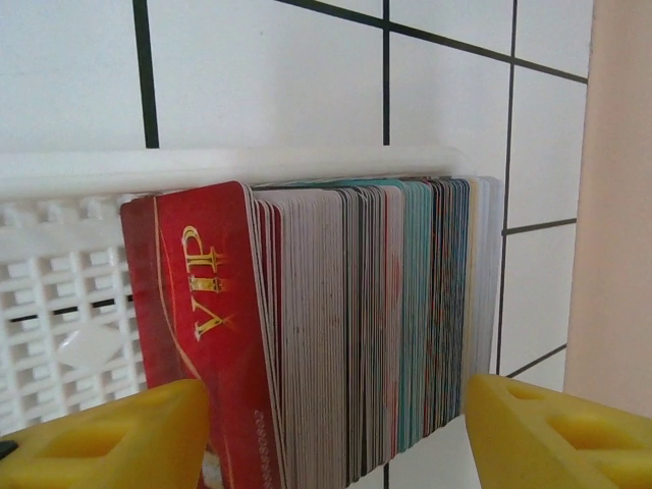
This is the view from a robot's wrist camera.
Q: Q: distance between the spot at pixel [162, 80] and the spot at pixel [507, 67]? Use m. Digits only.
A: 0.194
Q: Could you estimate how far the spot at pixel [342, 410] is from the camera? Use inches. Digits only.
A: 4.2
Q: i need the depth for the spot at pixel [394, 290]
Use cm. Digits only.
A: 11.4
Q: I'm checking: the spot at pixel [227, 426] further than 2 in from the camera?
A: yep
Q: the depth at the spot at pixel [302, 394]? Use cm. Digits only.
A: 9.7
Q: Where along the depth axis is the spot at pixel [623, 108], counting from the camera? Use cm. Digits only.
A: 29.0
